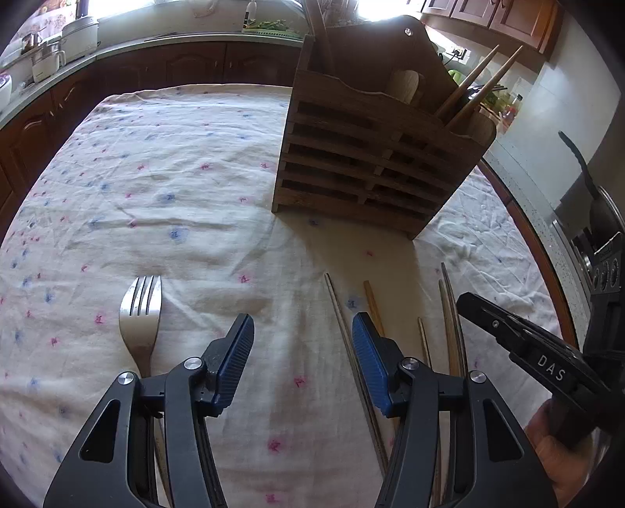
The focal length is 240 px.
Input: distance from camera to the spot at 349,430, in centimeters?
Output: 11.5 cm.
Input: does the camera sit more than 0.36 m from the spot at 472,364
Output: No.
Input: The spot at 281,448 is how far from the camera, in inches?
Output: 4.0 in.
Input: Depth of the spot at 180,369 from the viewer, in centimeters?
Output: 7.2 cm.
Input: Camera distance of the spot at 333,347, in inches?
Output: 5.6 in.
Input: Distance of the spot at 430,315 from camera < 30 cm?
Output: Yes.
